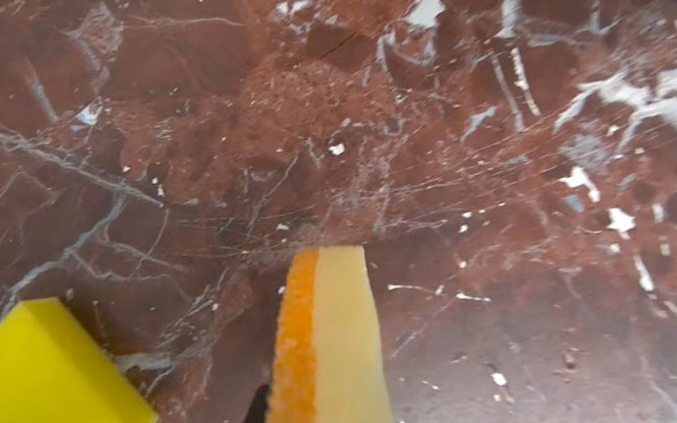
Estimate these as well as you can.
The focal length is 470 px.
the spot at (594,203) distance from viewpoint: 0.215 metres
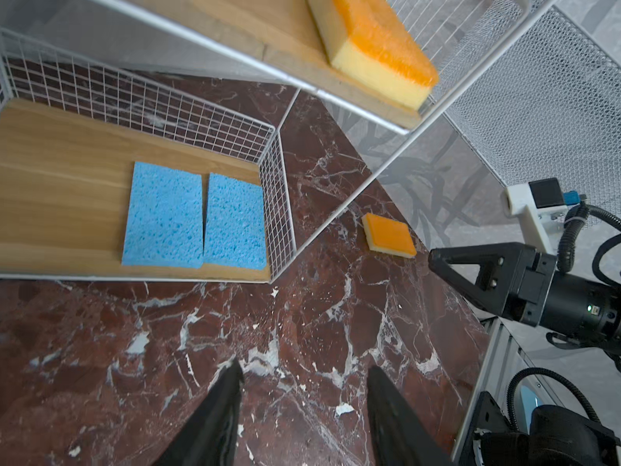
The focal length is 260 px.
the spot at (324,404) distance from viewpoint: 0.316 metres
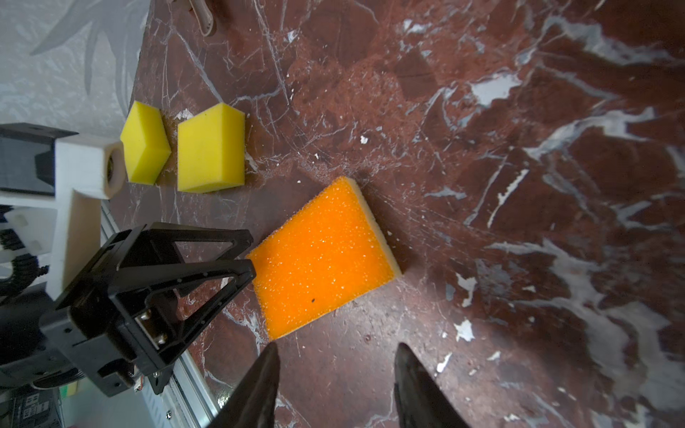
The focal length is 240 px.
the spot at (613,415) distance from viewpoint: 0.102 metres
